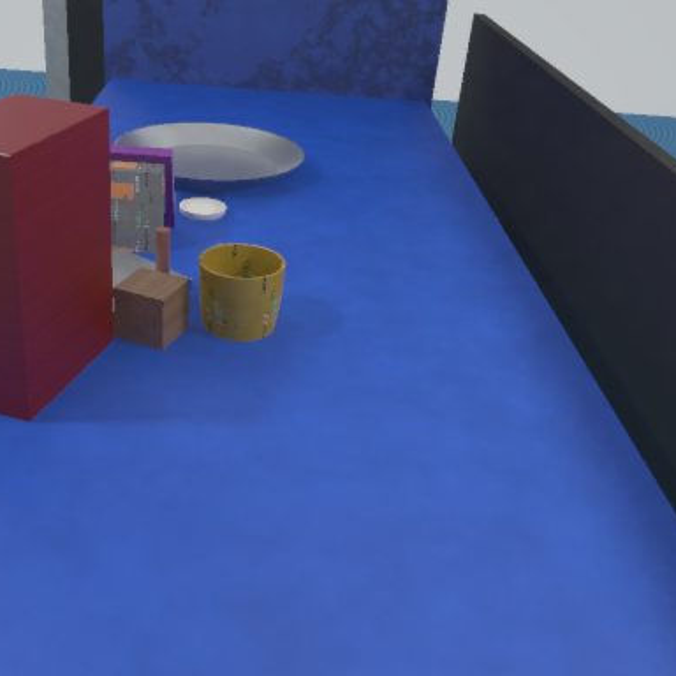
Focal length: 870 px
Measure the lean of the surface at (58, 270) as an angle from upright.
0 degrees
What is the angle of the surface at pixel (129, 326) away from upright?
0 degrees
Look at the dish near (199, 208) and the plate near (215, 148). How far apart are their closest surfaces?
0.024 m
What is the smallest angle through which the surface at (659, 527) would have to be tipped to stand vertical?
90 degrees
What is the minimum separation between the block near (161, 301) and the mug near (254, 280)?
0.009 m
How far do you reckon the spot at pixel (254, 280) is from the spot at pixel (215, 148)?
0.569 m
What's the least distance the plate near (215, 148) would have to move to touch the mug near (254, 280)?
0.251 m
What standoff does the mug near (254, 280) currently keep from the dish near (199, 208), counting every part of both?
0.181 m
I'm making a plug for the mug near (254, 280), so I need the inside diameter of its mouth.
0.072 m
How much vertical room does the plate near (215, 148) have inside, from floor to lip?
0.023 m
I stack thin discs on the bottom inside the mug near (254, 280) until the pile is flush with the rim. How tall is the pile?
0.063 m
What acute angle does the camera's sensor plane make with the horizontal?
62 degrees
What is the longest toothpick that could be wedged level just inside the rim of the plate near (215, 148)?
0.257 m
